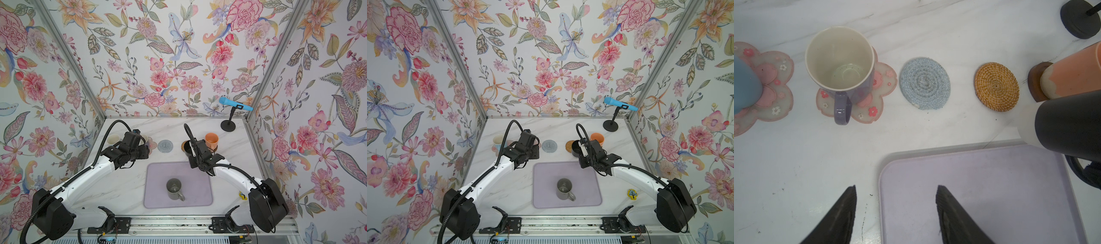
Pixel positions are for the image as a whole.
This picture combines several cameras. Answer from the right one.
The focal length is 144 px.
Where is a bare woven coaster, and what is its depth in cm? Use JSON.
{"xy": [996, 87], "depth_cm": 31.9}
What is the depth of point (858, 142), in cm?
25.5
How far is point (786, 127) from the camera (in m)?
0.242
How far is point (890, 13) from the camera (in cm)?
32.0
